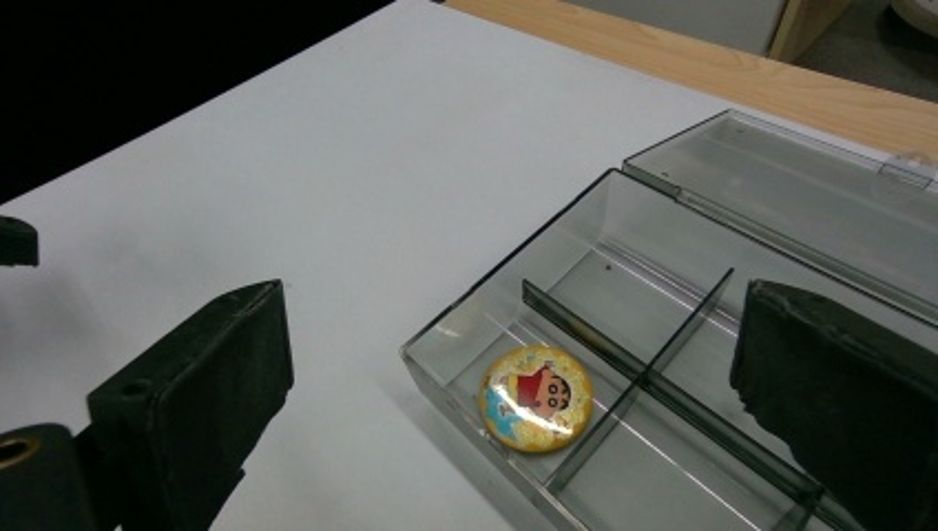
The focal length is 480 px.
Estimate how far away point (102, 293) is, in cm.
26.2
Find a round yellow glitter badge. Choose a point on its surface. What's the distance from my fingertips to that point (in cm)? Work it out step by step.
Where the fingertips would meet: pixel (506, 293), depth ≈ 11.2 cm
Round yellow glitter badge: pixel (536, 392), depth ≈ 18.9 cm
Ahead = object depth − fingertip depth = 18.9 − 11.2 = 7.7 cm
Right of the fingertips ≈ 1.8 cm
Down from the fingertips ≈ 4.4 cm
Distance = √(ahead² + right² + down²) = √(7.7² + 1.8² + 4.4²) = 9.0 cm
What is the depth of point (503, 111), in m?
0.325
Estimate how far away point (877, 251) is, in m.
0.219
